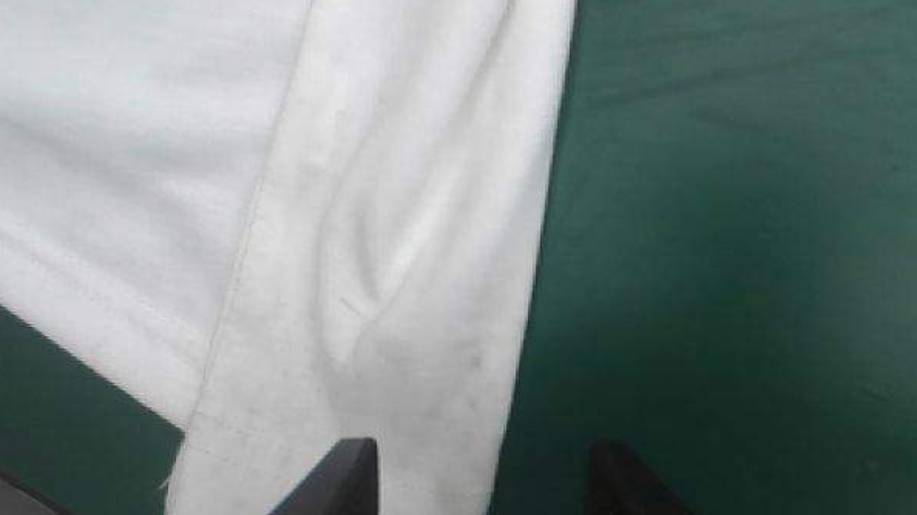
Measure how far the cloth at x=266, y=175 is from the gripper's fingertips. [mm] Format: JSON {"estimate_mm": 84}
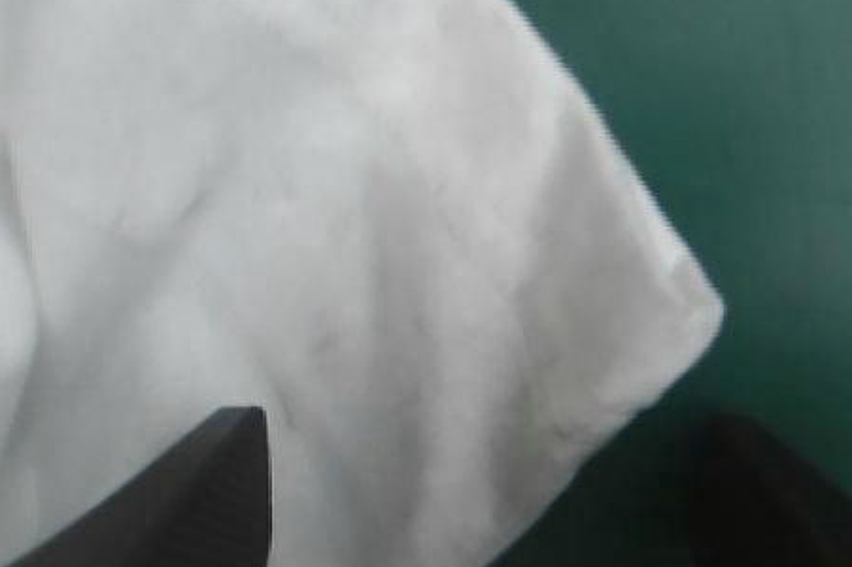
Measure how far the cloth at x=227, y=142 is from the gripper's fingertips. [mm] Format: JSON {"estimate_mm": 59}
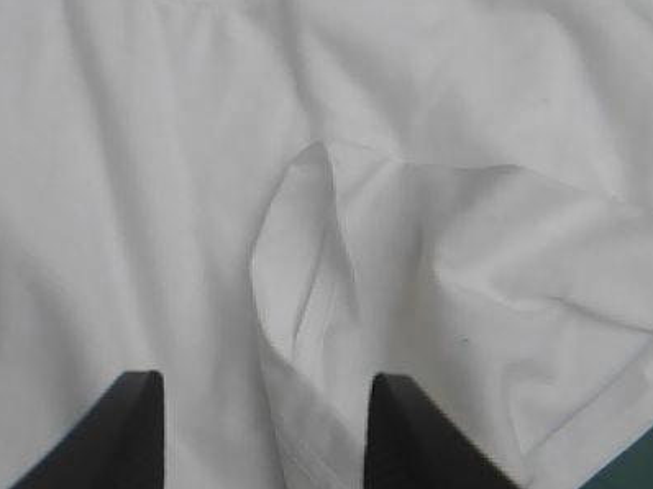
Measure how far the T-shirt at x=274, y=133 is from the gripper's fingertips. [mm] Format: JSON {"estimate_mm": 182}
